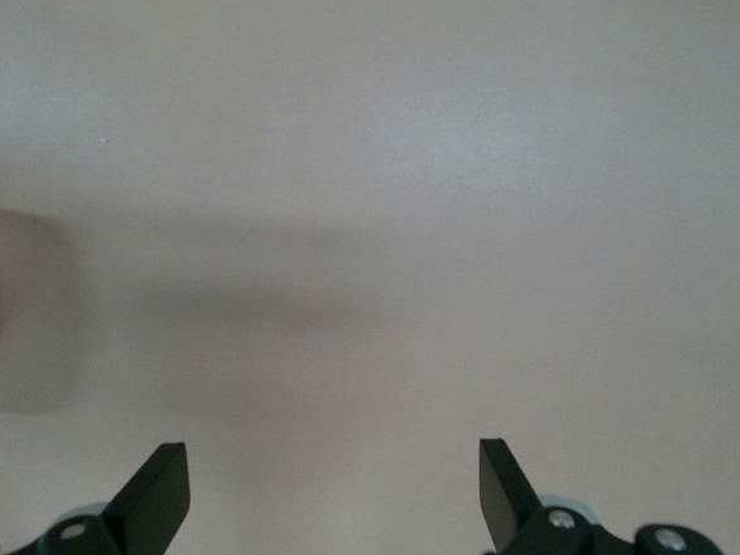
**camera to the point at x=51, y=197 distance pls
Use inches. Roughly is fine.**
22 inches

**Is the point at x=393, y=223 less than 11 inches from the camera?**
no

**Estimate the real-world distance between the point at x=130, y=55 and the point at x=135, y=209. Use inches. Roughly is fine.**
7 inches

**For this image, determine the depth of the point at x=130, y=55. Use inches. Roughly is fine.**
21 inches

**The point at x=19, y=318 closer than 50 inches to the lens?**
yes

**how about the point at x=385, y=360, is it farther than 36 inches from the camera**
no

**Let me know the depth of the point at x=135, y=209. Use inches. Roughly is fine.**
22 inches

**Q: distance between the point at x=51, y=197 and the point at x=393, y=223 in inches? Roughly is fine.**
16 inches

